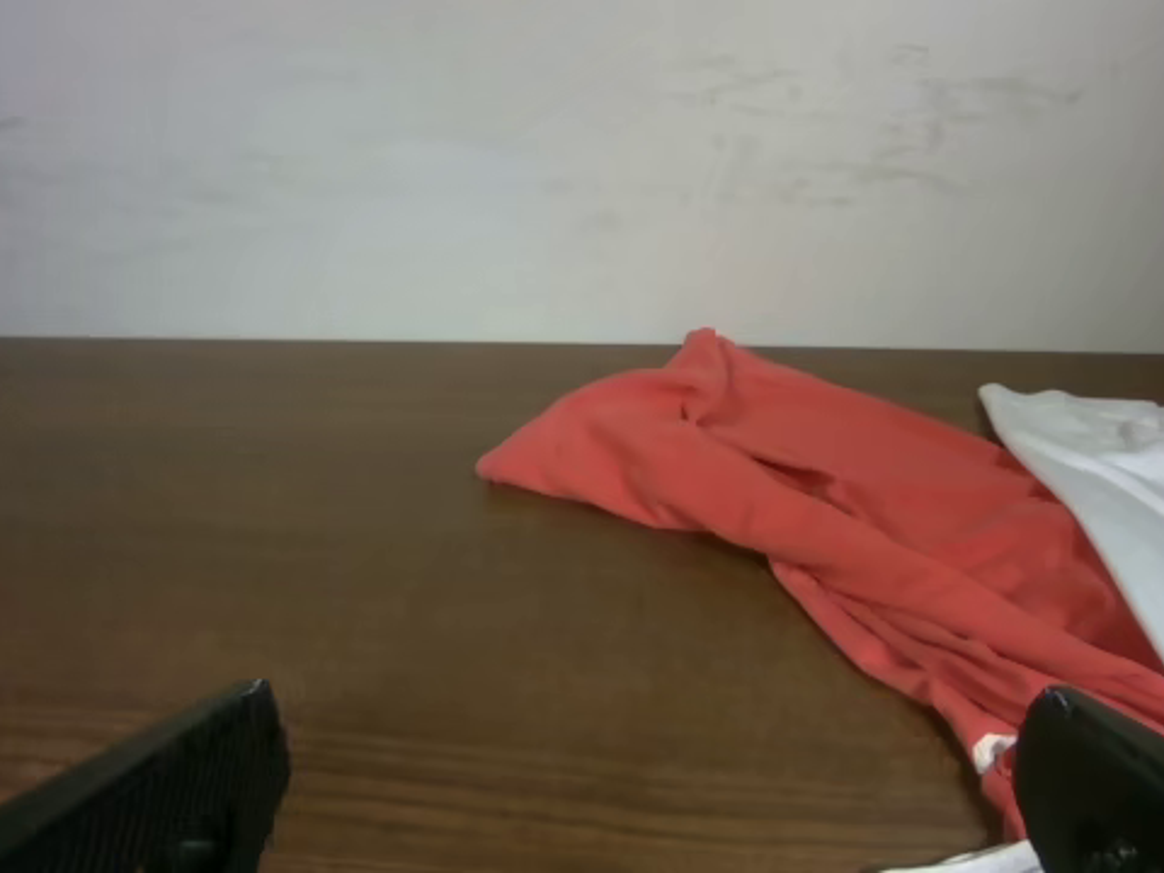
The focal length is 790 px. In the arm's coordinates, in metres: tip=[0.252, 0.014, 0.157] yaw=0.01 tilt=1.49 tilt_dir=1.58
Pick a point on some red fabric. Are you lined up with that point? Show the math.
Red fabric: at (925, 546)
Spot straight below the gripper: below the image
Gap right in the image ~ 0.130 m
Gap up in the image ~ 0.244 m
Image right, in the arm's axes = (cos(yaw), sin(yaw)) = (cos(0.01), sin(0.01)) = (1.000, 0.010)
Image up, in the arm's axes = (-sin(yaw), cos(yaw)) = (-0.010, 1.000)
Move = gap right * image right + gap up * image up = 0.130 * (1.000, 0.010) + 0.244 * (-0.010, 1.000) = (0.128, 0.245) m
New position = tip + move = (0.252, 0.014) + (0.128, 0.245) = (0.380, 0.259) m
Length of the move = sqrt(0.128**2 + 0.245**2) = 0.276 m
Lined up (within 0.02 m)? 0.276 >= 0.02, so no
